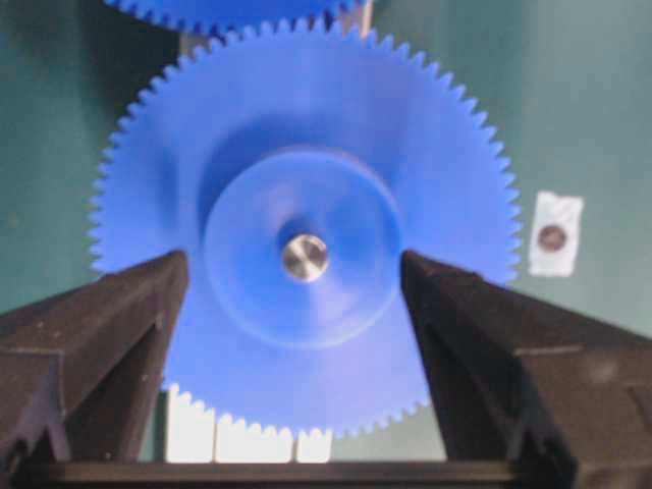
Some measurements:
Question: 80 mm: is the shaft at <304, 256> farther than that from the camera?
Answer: Yes.

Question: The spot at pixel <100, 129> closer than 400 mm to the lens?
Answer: Yes.

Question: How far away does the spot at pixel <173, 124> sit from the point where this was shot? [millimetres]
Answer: 180

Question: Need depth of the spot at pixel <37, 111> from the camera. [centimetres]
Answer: 24.7

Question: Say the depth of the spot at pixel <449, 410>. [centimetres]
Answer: 13.4

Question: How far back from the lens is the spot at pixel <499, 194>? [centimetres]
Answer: 18.5

